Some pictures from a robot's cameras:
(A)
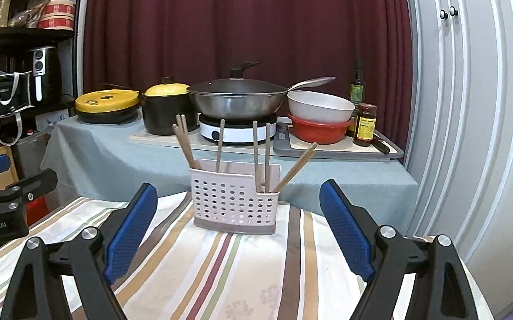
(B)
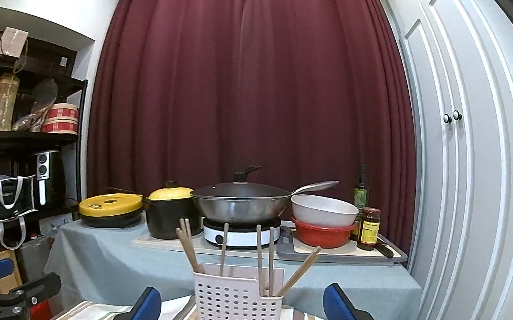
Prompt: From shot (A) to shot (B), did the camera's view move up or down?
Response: up

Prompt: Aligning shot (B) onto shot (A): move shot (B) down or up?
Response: up

